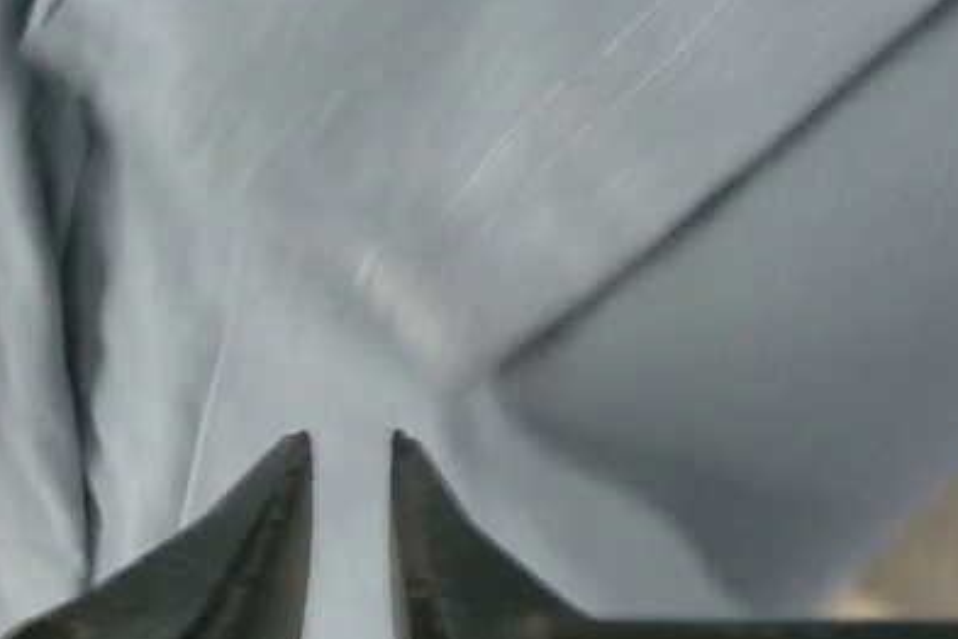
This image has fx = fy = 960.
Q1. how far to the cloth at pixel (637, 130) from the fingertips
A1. 0.064 m

